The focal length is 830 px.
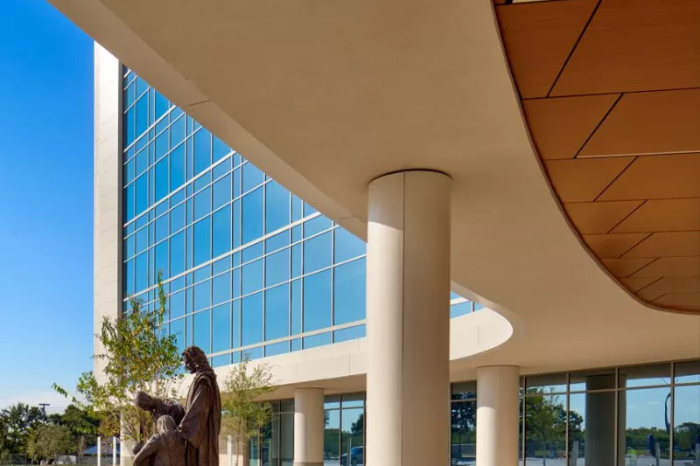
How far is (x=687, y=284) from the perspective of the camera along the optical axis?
12.8 metres

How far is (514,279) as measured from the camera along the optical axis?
1161 centimetres

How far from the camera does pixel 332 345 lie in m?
27.8

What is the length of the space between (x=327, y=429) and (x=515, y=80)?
30128 millimetres

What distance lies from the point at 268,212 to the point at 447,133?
27665 mm

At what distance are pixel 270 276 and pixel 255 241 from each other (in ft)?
6.36

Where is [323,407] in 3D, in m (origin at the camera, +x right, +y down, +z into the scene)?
(-1.02, 6.69, 31.73)

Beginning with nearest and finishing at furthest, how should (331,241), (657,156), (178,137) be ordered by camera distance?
(657,156), (331,241), (178,137)

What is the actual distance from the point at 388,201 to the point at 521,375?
67.2 feet

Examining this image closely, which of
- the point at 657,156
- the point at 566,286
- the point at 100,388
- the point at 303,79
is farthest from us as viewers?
the point at 100,388

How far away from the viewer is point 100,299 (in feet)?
179

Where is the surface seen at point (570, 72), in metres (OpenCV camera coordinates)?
(1.51, -1.10, 5.66)

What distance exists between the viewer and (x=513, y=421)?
23188 millimetres

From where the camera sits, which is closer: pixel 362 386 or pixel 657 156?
pixel 657 156

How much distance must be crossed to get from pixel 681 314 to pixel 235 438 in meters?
23.0

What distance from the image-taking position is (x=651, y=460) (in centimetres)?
2205

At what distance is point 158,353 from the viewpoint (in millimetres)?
16438

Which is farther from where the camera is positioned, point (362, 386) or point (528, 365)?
point (362, 386)

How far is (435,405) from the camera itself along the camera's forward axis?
745 centimetres

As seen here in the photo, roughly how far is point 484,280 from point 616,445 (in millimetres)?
13926

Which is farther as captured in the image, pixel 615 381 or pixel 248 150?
pixel 615 381

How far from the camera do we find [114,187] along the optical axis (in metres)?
51.9

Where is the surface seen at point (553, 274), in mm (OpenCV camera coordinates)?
(2792, 564, 11391)
